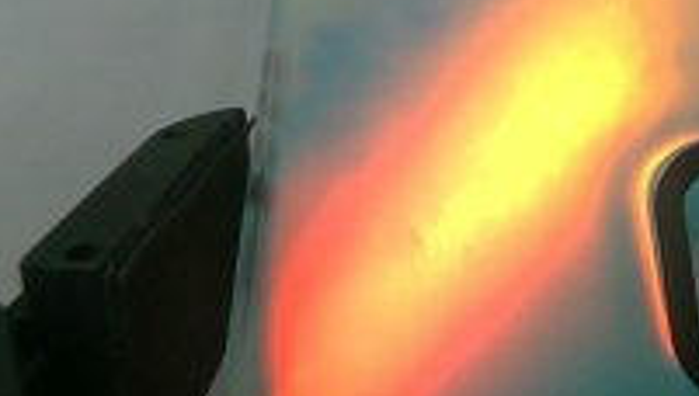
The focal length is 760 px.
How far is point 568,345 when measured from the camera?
0.245ft

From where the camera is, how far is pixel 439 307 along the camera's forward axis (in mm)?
78

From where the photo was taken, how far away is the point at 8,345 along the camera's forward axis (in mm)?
66

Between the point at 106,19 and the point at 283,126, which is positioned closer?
the point at 283,126

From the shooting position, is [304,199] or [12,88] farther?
[12,88]

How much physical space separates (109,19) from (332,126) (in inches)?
2.66

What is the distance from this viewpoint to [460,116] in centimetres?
8.6

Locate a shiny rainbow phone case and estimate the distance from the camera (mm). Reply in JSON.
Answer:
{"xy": [533, 126], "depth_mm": 84}

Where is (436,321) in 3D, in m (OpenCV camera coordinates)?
(0.009, 0.012, 0.078)

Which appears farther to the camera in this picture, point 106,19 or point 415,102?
point 106,19

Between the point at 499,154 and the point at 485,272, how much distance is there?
0.014m

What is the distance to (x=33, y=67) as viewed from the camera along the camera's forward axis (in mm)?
135

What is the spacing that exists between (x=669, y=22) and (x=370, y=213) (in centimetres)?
4.4

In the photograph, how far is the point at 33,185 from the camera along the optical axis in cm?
12.5

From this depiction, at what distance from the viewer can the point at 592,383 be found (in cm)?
7.3

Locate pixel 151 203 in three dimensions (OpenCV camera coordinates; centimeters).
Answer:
(-1.8, 0.0, 7.4)

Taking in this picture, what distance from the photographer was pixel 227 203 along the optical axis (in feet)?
0.281

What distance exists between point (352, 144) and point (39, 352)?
0.121 feet
